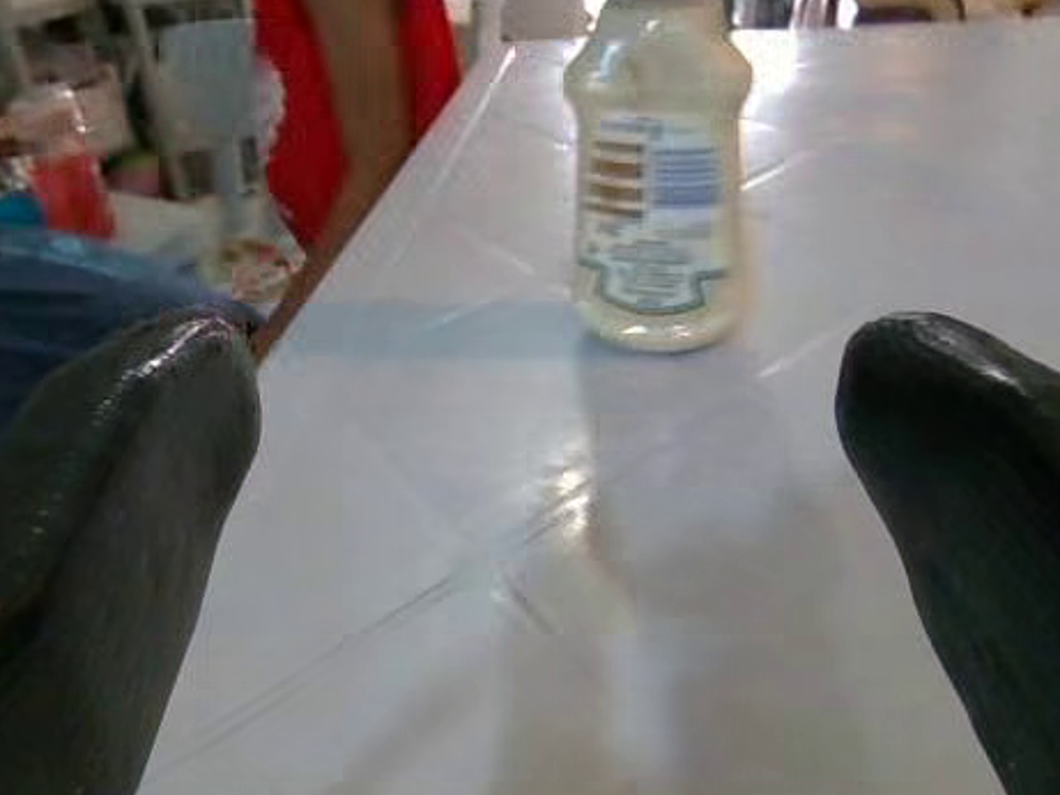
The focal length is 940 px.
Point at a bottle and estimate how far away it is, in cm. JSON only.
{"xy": [656, 83], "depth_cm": 26.9}
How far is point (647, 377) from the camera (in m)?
0.30
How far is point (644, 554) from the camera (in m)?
0.23
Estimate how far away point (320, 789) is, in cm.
17.5
